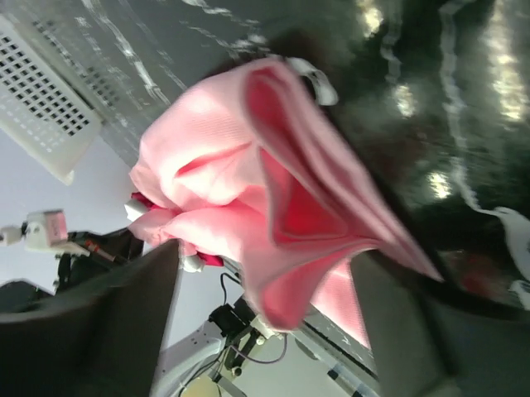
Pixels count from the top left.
Q: Sighting down the gripper, is the pink cloth at (x=262, y=185) within 1.6 centimeters of that line?
A: nope
Q: The pink cloth at (x=262, y=185) — depth?
A: Approximately 12.5 centimeters.
